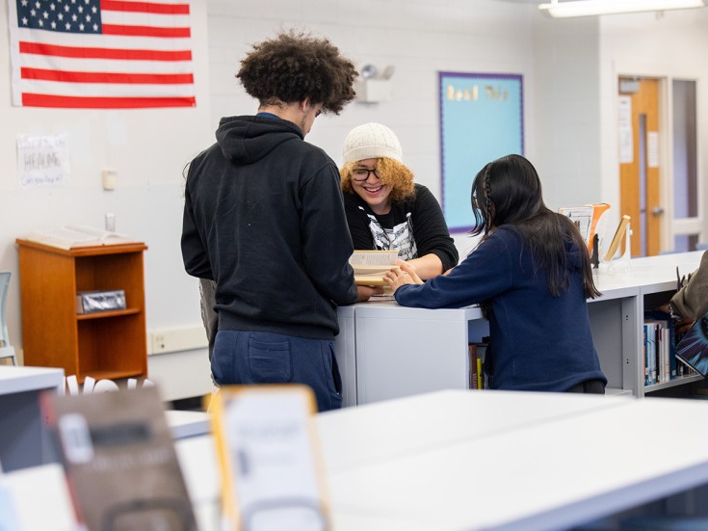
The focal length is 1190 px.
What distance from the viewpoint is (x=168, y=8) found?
23.9 ft

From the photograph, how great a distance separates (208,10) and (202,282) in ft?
14.8

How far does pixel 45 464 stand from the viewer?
2.85 meters

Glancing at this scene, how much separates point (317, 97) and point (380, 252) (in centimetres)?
69

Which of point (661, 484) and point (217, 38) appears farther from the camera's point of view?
point (217, 38)

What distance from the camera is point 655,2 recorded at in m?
7.38

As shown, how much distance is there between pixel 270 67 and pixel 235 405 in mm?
2058

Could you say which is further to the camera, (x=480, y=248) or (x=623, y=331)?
(x=623, y=331)

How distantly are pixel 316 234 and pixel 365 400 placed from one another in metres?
0.84

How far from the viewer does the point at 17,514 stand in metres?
1.36

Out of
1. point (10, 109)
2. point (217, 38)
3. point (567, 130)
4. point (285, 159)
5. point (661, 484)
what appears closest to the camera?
point (661, 484)

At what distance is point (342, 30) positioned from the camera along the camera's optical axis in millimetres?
8722

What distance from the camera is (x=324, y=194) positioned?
305 centimetres

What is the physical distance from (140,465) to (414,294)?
2.34 meters

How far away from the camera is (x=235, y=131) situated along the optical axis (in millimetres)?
3092

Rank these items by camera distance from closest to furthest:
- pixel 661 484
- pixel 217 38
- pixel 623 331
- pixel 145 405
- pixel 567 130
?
pixel 145 405 → pixel 661 484 → pixel 623 331 → pixel 217 38 → pixel 567 130

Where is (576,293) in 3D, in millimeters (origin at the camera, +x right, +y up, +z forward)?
(631, -79, 3348)

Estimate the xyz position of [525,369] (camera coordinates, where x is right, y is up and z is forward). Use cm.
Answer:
(48, -29, 331)

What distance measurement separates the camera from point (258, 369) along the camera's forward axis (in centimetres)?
311

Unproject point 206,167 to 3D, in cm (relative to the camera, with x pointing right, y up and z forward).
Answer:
(-40, 27, 321)

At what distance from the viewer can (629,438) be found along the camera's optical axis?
5.84 feet

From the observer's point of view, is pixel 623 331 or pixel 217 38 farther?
pixel 217 38

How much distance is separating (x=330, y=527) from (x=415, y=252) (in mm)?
2764
